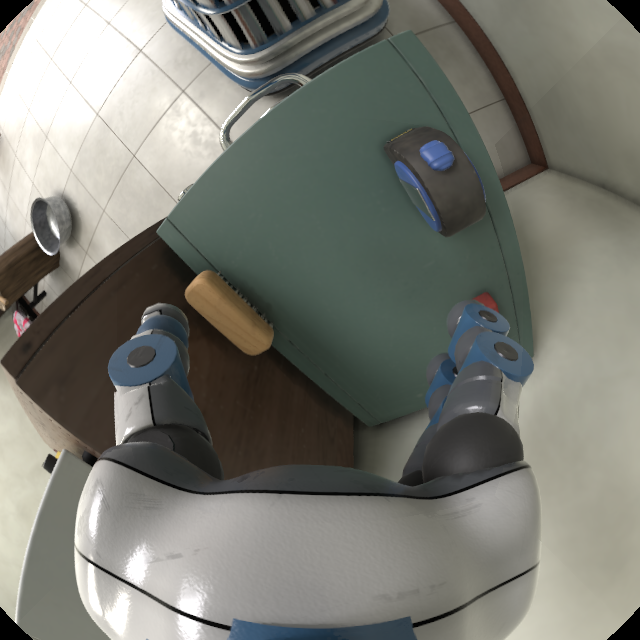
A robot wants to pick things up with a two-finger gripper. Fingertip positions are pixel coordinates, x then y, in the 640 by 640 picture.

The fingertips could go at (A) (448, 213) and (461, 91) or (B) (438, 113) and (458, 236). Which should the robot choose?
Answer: B

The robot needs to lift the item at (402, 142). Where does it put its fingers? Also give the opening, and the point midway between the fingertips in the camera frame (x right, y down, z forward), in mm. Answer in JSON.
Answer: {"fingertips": [[396, 201], [474, 158]], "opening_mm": 62, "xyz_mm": [73, -89, 135]}

